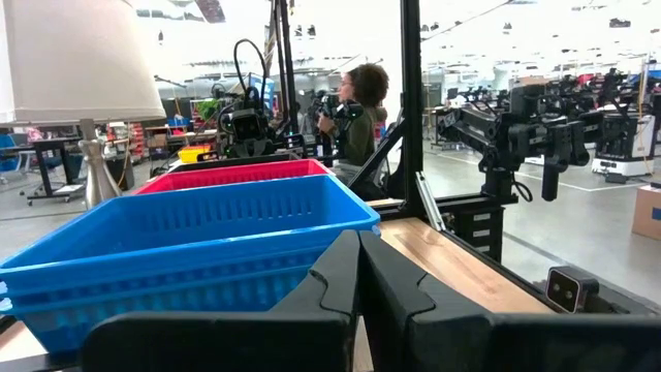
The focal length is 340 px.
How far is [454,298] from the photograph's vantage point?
2.44 inches

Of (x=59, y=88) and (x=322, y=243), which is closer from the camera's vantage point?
(x=322, y=243)

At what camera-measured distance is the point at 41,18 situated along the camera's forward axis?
0.455 m

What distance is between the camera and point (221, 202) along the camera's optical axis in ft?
1.152

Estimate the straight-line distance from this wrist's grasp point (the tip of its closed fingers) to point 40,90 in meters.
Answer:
0.556

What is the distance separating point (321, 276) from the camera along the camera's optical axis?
71mm

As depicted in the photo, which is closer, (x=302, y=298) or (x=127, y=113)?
(x=302, y=298)

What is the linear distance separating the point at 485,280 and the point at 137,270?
1.562 ft

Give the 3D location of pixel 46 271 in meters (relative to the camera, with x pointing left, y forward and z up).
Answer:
(0.172, 0.200, -0.050)

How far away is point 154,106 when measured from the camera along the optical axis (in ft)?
1.900

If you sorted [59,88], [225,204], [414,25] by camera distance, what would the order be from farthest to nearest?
[414,25] > [59,88] > [225,204]

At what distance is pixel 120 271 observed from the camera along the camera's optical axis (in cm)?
20.4

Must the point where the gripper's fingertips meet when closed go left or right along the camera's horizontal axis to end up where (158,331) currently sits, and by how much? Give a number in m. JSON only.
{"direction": "left", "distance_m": 0.027}

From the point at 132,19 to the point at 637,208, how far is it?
356.3 cm

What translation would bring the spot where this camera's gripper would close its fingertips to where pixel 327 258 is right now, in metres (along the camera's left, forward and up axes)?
(0.011, -0.029, 0.002)

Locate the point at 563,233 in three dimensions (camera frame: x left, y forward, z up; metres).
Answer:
(-1.964, 2.821, -0.376)

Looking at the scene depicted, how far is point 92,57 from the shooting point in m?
0.493

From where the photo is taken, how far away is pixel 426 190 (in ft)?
2.557

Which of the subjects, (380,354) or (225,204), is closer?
(380,354)

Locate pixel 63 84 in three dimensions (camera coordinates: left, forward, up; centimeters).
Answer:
(38.0, 46.7, 14.8)

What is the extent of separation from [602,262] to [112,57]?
2.934 m

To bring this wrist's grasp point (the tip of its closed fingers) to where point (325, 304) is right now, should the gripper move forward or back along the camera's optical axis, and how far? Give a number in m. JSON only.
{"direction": "back", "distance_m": 0.050}

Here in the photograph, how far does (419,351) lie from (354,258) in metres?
0.029

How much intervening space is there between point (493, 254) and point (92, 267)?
0.876 metres

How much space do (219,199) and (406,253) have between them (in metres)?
0.390

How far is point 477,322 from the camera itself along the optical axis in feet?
0.127

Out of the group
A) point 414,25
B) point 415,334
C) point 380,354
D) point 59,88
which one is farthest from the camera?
point 414,25
